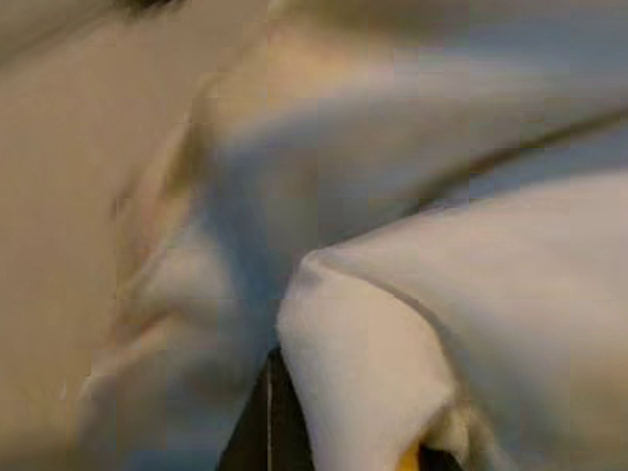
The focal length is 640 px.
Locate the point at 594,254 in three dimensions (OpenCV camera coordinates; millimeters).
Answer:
(35, 3, 83)

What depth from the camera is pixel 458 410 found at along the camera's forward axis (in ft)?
0.268

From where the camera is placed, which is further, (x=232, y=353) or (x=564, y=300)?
(x=232, y=353)

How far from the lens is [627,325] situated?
0.080 m

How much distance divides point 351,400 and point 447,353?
0.049 feet

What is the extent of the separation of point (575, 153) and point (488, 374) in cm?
3.3

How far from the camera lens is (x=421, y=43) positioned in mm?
93

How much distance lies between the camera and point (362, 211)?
0.098 metres

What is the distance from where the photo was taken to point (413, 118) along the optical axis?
92 mm

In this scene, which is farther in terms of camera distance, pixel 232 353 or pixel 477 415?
pixel 232 353

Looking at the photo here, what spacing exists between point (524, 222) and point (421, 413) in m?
0.029

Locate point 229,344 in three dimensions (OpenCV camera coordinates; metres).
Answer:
(-0.015, 0.019, 0.112)

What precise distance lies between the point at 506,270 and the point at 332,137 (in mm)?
31

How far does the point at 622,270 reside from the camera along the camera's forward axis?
0.270 ft

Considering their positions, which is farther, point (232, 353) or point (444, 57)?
point (232, 353)

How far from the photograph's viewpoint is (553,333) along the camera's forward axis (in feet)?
0.263

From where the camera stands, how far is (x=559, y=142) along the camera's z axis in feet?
0.301

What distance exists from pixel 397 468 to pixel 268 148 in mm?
50

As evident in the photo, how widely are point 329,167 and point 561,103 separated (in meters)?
0.033

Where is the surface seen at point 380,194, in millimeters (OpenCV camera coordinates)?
(10, -6, 97)

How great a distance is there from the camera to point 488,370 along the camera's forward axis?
8.2 cm
